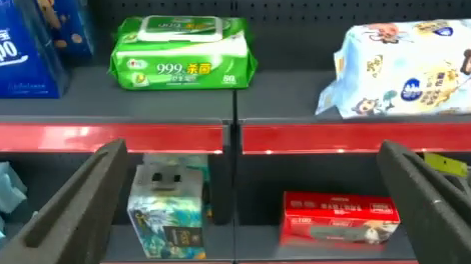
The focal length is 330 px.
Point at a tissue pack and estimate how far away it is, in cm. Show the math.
Position in the image: (438, 67)
Edge pixels: (427, 22), (430, 113)
Apparent span = √((430 - 427)² + (113 - 22)²) = 91 px
Real span ≈ 11.3 cm
Depth = focal length × real span / apparent span = 330 × 11.3 / 91 = 41.0 cm
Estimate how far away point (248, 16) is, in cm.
63.7
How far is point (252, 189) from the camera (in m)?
0.887
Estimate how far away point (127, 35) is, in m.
0.465
